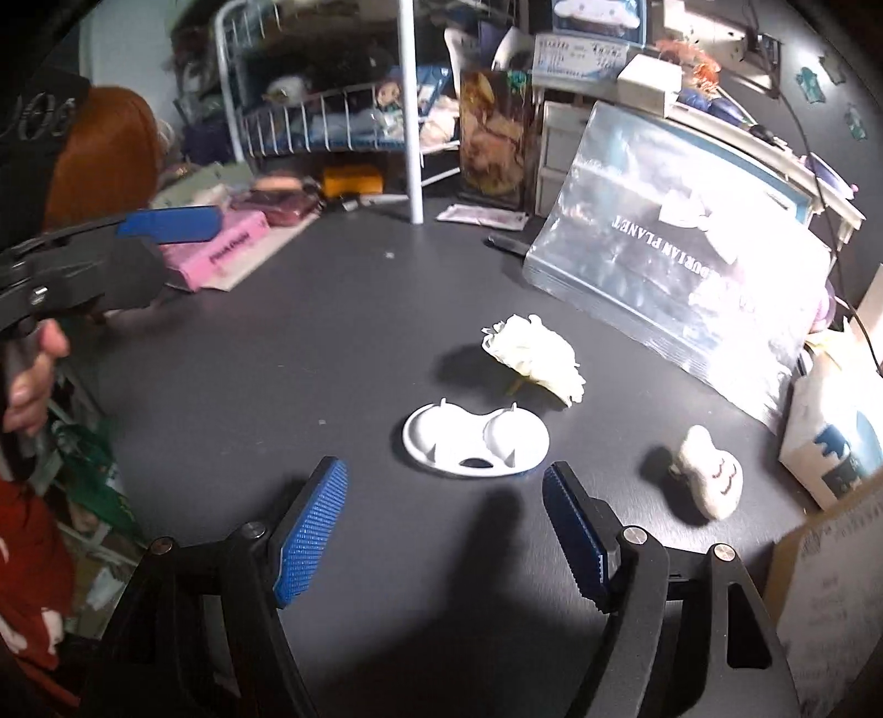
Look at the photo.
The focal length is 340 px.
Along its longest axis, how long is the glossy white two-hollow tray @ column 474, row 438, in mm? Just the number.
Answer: 64
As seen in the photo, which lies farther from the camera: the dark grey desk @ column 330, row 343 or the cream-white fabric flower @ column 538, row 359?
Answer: dark grey desk
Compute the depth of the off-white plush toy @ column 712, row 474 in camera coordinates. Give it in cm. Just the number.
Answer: 10.9
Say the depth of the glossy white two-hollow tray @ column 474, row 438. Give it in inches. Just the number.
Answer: 5.6
